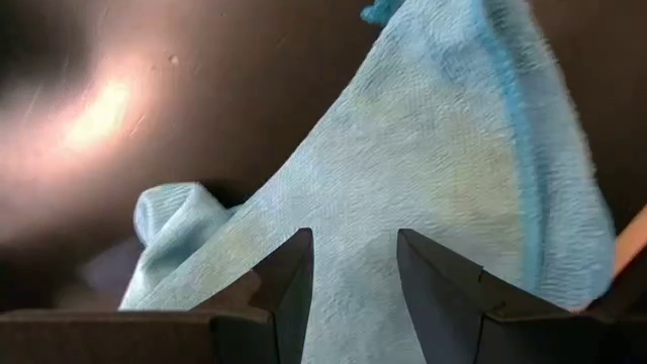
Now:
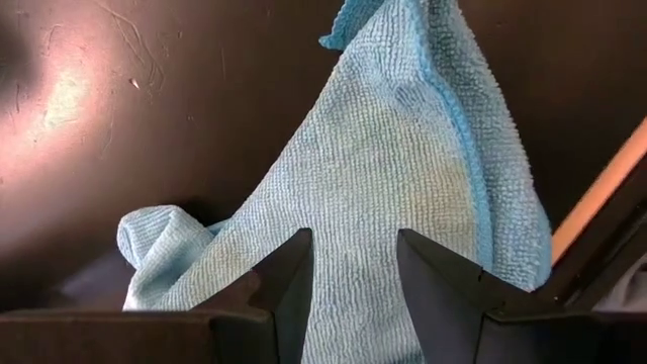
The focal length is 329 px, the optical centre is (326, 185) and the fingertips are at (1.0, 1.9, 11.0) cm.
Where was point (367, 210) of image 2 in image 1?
[398, 194]
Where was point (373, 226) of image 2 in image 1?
[403, 212]
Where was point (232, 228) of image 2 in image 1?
[250, 207]
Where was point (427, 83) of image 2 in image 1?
[477, 42]
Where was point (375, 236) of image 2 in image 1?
[404, 222]
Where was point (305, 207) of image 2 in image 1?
[330, 188]
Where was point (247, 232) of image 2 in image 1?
[265, 212]
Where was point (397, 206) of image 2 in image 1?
[432, 192]
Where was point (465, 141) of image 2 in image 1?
[516, 115]
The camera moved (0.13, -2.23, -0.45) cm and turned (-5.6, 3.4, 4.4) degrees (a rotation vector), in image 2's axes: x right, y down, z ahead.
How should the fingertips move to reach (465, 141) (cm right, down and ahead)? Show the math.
Match in image 1: (516, 115)
Lens distortion: small
Corrected for the turn = (516, 115) rotated by (5.6, -3.4, -4.4) degrees = (489, 70)
Shift in y = 70 − 141 = -71 px
Pixels from centre = 70 − 185 = -115 px
Depth = (focal length × move down − pixels from centre × move ahead) ÷ shift = (329 × (-2.23) − (-115) × (-0.45)) ÷ (-71) = (-733.67 − 51.75) ÷ (-71) = -785.42 ÷ (-71) = 11.1 cm
Right of the camera = (x − centre x) × depth ÷ focal length = (465 − 326) × 11.1 ÷ 329 = 4.7 cm
Down from the camera = (y − centre y) × depth ÷ focal length = (141 − 185) × 11.1 ÷ 329 = -1.5 cm
From the fingertips = (right, down, depth) − fingertips = (4.7, -1.5, 11.1) − (1.0, 1.9, 11.0) = (3.7, -3.4, 0.1) cm
Between the fingers? no
